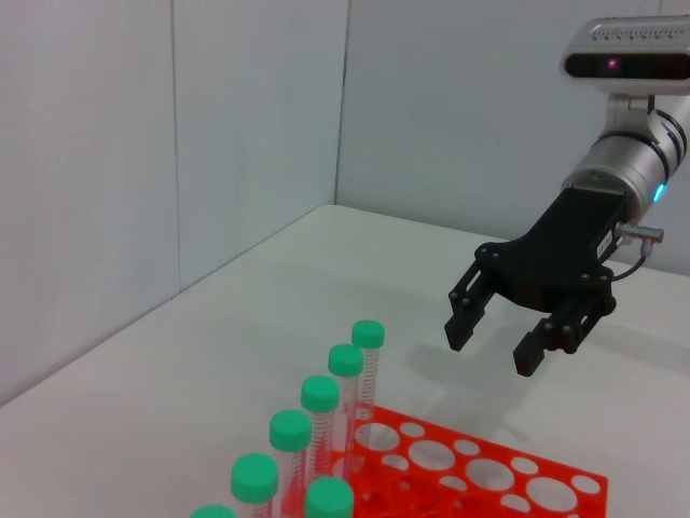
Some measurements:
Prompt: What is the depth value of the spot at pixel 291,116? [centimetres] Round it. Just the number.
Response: 82

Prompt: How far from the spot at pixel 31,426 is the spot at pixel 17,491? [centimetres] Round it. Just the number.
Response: 7

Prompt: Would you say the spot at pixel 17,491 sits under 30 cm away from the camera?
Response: No

